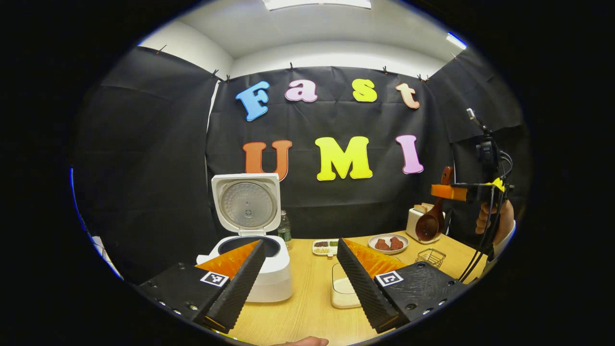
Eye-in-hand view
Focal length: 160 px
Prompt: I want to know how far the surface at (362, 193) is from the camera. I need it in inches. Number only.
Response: 34.6

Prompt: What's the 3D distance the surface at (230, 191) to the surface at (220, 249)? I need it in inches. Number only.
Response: 8.3

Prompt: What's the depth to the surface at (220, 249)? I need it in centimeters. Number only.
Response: 34.2

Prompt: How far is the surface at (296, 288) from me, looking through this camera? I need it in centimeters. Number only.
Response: 35.4

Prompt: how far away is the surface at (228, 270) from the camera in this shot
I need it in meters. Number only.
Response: 0.078

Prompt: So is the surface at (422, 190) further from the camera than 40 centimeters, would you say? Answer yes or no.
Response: yes

